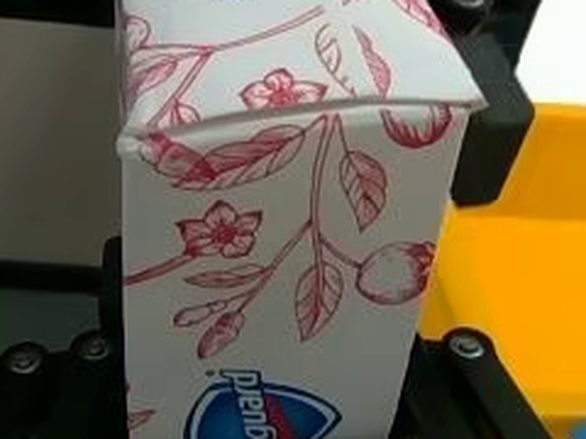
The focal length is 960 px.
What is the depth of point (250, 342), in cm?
11.6
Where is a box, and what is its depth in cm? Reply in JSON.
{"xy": [299, 98], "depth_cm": 9.7}
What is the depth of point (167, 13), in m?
0.111
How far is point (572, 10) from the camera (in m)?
0.665
